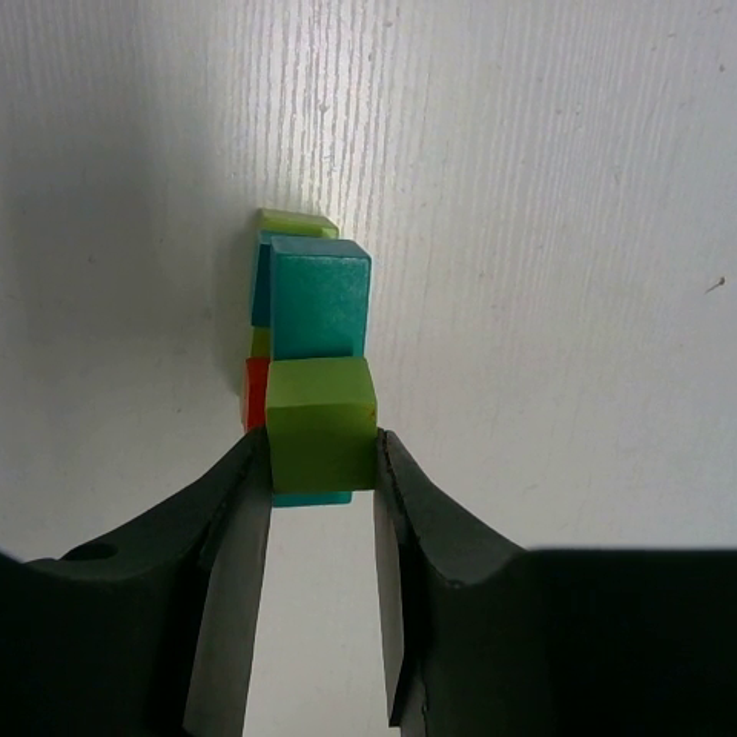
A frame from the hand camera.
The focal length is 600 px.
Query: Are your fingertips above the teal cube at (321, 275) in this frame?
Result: nope
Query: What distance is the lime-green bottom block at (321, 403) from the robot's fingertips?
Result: 1.9 centimeters
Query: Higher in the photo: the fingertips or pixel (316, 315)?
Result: pixel (316, 315)
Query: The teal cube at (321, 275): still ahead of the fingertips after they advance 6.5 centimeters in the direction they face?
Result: nope
